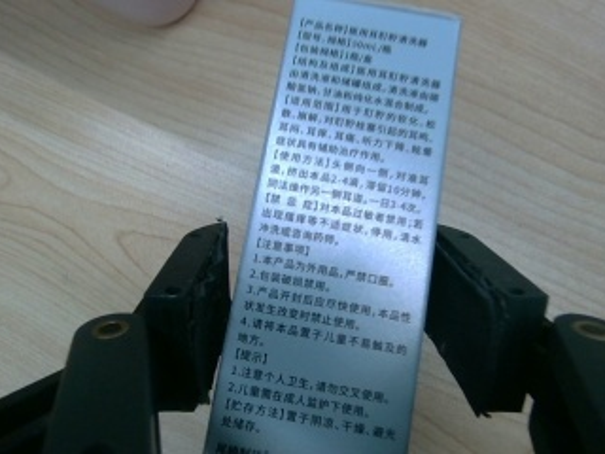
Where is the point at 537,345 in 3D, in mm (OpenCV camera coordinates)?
(40, 20, 71)

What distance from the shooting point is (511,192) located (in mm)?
169

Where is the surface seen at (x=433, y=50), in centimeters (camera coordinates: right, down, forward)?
(2.6, -3.5, 8.1)

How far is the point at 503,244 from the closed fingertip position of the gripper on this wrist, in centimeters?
9.1

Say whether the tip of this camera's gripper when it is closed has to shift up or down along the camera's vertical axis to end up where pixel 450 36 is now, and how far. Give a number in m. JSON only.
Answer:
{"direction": "up", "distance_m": 0.044}

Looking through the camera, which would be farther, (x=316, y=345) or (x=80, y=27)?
(x=80, y=27)

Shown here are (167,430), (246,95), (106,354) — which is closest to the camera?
(106,354)

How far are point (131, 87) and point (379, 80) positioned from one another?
0.133m

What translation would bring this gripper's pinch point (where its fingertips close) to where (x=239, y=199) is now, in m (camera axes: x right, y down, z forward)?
(-0.031, -0.018, 0.054)

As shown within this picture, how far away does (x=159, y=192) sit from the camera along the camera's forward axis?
16.7 centimetres

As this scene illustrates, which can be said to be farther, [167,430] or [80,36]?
[80,36]

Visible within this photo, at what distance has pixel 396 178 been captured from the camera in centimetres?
7.7

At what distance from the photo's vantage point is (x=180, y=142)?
0.170 meters

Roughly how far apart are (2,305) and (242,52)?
0.470 ft

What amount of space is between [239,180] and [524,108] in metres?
0.123

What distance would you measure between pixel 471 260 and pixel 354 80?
4.2 centimetres

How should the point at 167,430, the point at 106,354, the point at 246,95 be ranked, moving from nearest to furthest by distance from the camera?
1. the point at 106,354
2. the point at 167,430
3. the point at 246,95

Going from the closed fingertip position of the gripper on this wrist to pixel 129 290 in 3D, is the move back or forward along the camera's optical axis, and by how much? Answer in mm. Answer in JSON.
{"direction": "forward", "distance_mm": 48}

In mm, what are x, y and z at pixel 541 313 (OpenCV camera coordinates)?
(40, 14, 70)

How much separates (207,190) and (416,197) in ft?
0.359

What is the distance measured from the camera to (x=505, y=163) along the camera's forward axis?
17.1 cm

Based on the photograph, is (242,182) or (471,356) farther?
(242,182)

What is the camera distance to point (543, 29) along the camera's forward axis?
0.181m

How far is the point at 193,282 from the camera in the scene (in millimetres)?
73

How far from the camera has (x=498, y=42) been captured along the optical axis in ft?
0.588

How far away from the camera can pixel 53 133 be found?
0.171 metres

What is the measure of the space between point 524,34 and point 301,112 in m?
0.153
